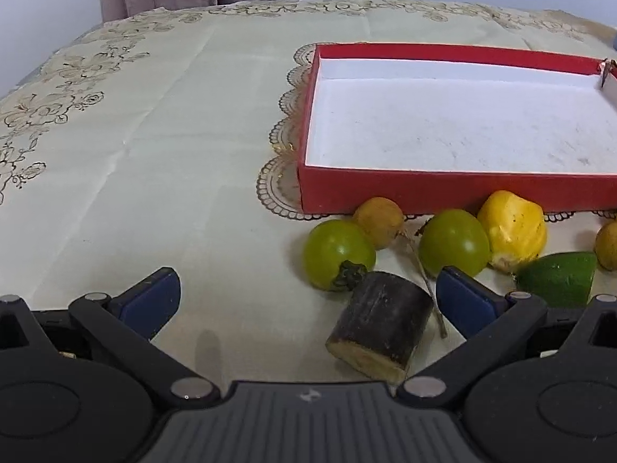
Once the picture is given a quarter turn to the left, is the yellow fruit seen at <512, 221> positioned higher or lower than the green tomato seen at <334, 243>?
Higher.

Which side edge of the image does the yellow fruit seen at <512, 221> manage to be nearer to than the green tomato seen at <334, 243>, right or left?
Right.

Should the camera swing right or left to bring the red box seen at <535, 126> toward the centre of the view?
Right.

